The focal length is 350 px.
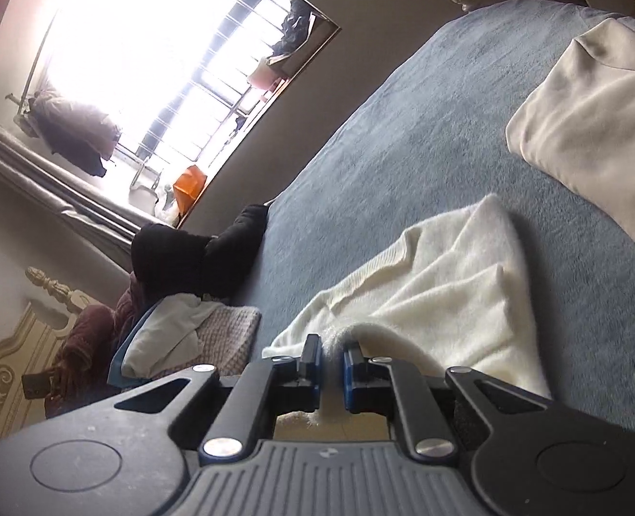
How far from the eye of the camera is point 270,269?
0.853m

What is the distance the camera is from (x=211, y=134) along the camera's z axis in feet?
7.999

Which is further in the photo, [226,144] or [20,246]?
[226,144]

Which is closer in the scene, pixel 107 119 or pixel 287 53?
pixel 287 53

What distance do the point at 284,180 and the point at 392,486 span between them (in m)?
1.855

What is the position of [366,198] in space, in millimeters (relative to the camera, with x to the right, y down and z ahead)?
(89, -109, 648)

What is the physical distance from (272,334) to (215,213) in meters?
1.467

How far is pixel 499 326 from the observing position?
273 millimetres

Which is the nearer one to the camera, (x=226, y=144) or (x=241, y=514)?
(x=241, y=514)

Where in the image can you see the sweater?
(443,289)

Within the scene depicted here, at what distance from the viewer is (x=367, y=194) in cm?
65.4

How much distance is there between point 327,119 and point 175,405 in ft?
5.641

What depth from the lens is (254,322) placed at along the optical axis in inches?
29.68

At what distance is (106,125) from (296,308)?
2.040 meters

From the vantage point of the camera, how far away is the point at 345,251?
0.611m

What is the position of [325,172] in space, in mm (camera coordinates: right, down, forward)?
(20, -217, 893)

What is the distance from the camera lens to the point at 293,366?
0.331 feet

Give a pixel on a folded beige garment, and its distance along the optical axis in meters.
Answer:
[612, 120], 0.238 meters

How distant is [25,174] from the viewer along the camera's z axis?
1.518 m
